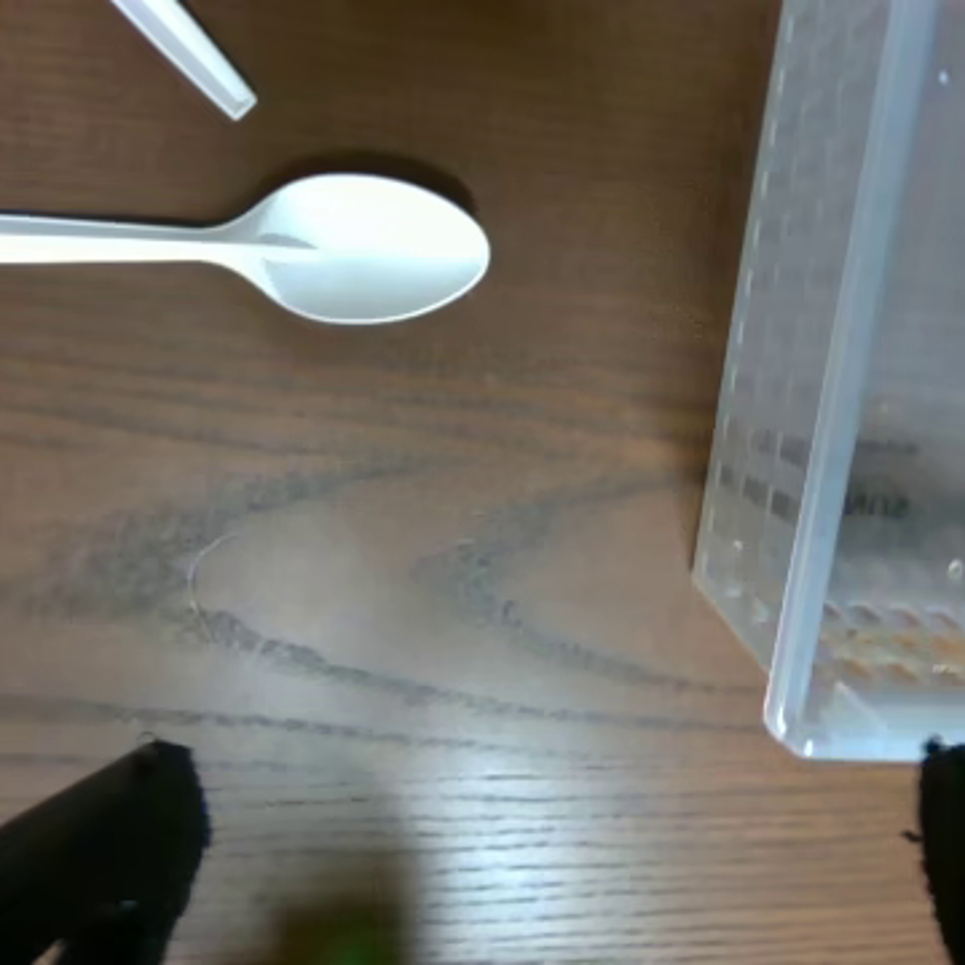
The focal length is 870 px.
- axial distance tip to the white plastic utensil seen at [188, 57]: 0.167 metres
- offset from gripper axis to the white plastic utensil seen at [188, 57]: Left: 0.089 metres, up: 0.073 metres
